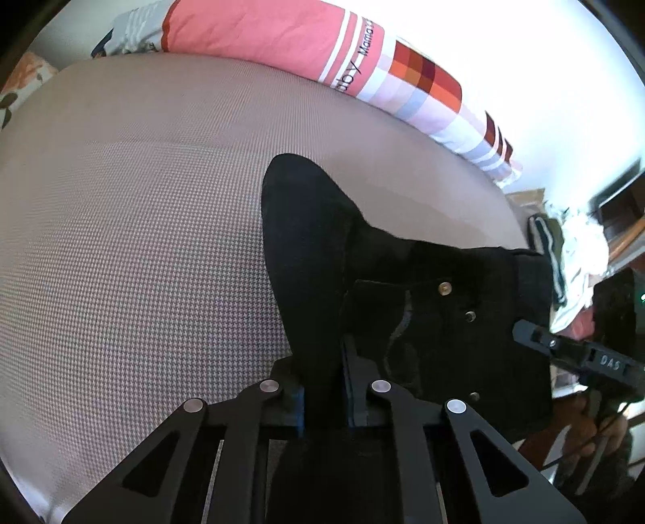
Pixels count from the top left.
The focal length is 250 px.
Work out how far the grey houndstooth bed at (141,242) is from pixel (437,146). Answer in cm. About 55.2 cm
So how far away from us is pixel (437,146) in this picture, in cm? About 45.1 cm
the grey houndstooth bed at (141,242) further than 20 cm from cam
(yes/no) No
